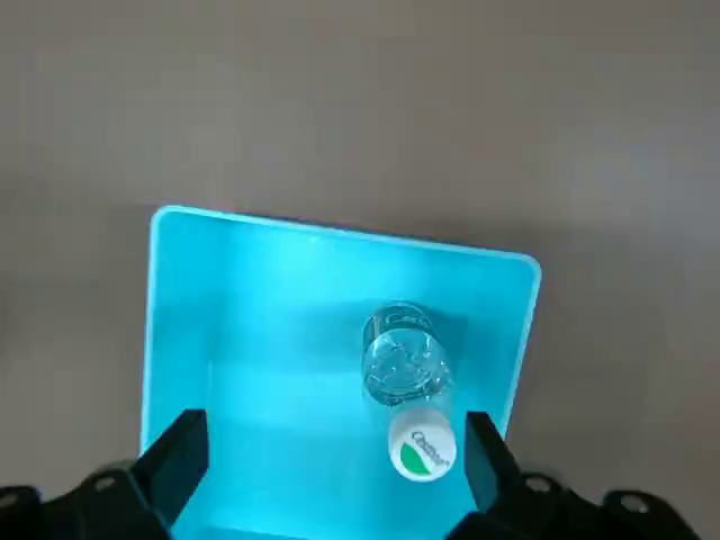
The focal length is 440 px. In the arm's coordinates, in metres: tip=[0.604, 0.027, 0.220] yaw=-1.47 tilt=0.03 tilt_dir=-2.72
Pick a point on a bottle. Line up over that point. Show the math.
Bottle: pixel (405, 370)
Going straight down, the gripper lands at: (353, 295)
Offset right in the picture ≈ 0.035 m
Offset up in the picture ≈ -0.027 m
Picture right, in the arm's axes = (cos(yaw), sin(yaw)) = (cos(-1.47), sin(-1.47)) = (0.101, -0.995)
Picture up, in the arm's axes = (-sin(yaw), cos(yaw)) = (0.995, 0.101)
Move = offset right * picture right + offset up * picture up = 0.035 * (0.101, -0.995) + (-0.027) * (0.995, 0.101) = (-0.023, -0.038) m
New position = tip + move = (0.604, 0.027) + (-0.023, -0.038) = (0.581, -0.011) m
Length of the move = sqrt((-0.023)^2 + (-0.038)^2) = 0.044 m
Lined up before the move (within 0.02 m)? 0.044 >= 0.02, so no
